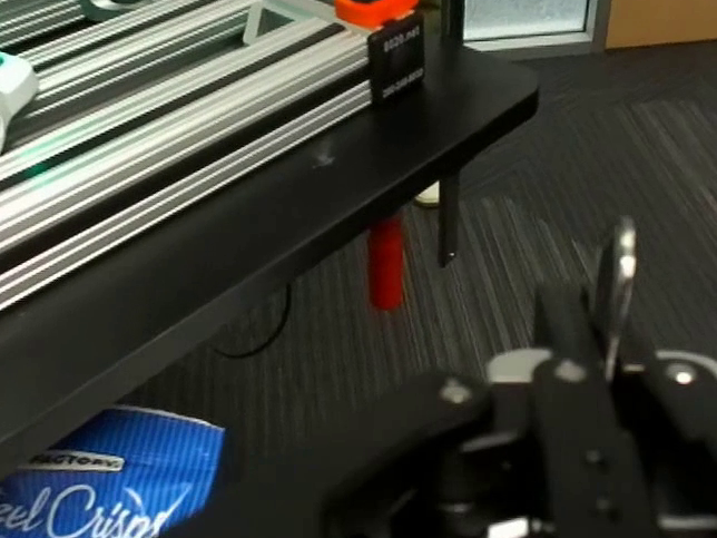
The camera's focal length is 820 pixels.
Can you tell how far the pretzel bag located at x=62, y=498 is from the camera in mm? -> 339
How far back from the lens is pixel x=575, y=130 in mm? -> 1922
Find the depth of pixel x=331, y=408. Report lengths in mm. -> 1357
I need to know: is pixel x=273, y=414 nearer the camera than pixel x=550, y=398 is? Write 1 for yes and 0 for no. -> 0
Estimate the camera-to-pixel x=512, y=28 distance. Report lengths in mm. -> 2261
